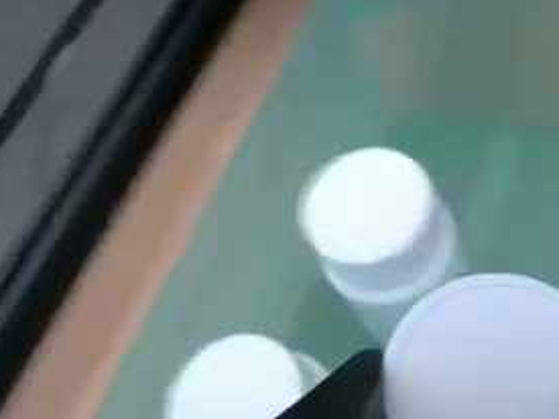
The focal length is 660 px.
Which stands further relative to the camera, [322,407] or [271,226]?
[271,226]

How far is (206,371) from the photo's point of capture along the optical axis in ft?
0.544

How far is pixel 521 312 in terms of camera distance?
10.2cm

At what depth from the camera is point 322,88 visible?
10.00 inches

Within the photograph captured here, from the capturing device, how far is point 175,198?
0.297 meters

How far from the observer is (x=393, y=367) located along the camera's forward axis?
10.2cm

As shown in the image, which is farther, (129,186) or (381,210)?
(129,186)

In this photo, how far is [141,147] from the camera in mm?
310

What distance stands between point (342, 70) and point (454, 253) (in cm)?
9.5

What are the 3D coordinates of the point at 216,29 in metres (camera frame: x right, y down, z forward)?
(-0.028, -0.086, 0.337)

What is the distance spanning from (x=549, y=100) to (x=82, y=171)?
19.3 cm

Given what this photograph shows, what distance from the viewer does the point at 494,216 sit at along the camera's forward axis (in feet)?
0.772

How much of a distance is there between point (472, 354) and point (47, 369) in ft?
0.708

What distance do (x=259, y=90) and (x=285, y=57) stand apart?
0.068 ft

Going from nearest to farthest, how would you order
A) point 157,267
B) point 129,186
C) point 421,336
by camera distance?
point 421,336 → point 157,267 → point 129,186

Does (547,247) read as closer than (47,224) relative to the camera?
Yes

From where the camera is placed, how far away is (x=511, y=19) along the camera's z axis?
8.54 inches

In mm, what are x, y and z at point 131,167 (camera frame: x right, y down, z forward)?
(-62, -17, 306)

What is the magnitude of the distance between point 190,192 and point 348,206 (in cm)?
13.2

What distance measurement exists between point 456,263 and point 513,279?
0.295 feet

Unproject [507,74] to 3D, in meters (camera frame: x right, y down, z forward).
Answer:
(0.084, -0.051, 0.238)

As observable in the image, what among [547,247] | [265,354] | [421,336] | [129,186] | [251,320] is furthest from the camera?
[129,186]

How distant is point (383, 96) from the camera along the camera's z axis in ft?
0.878
